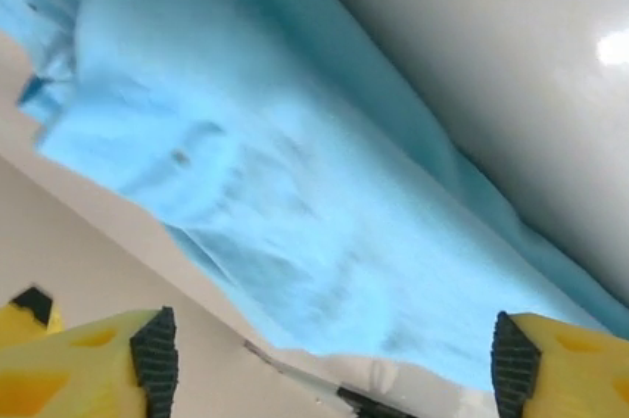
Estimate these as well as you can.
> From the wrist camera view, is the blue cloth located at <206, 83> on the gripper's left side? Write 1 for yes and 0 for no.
1
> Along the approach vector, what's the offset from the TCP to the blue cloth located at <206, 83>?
Roughly 5.8cm
